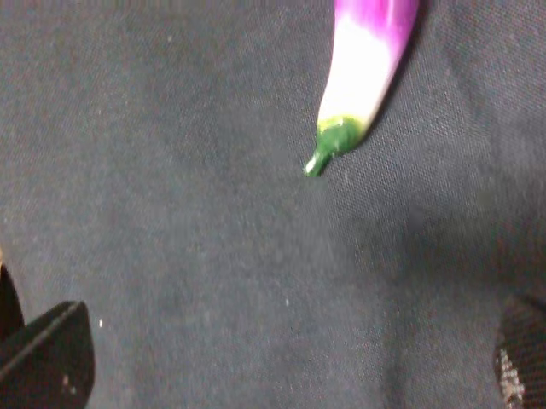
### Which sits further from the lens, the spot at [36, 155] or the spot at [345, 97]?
Of the spot at [345, 97] and the spot at [36, 155], the one with the larger depth is the spot at [36, 155].

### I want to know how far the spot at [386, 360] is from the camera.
The spot at [386, 360] lies at roughly 33.0 centimeters from the camera.

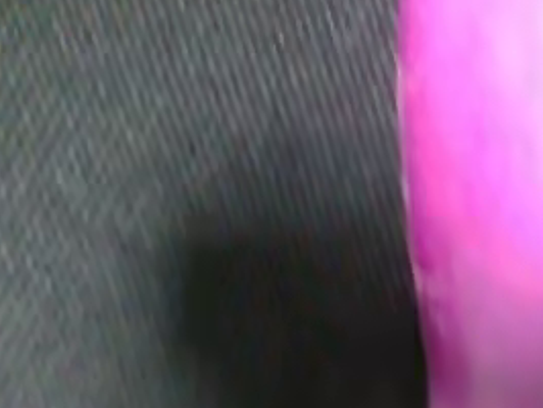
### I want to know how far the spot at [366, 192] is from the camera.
The spot at [366, 192] lies at roughly 17.4 centimeters from the camera.

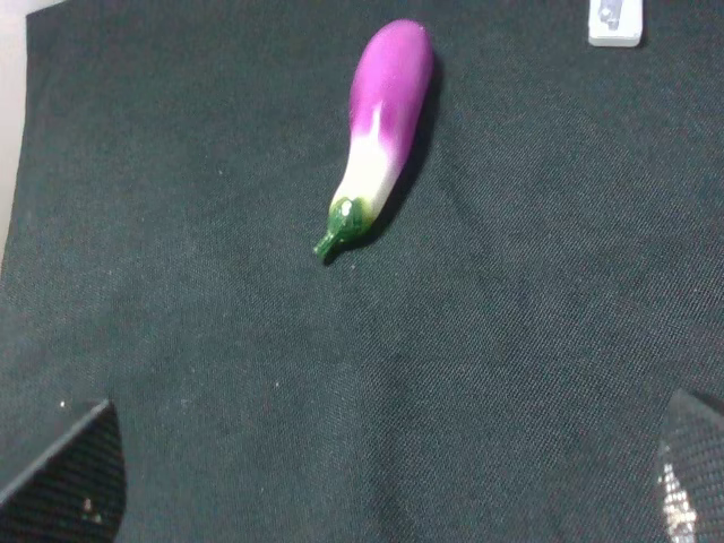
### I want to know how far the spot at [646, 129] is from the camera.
The spot at [646, 129] lies at roughly 46.0 centimeters from the camera.

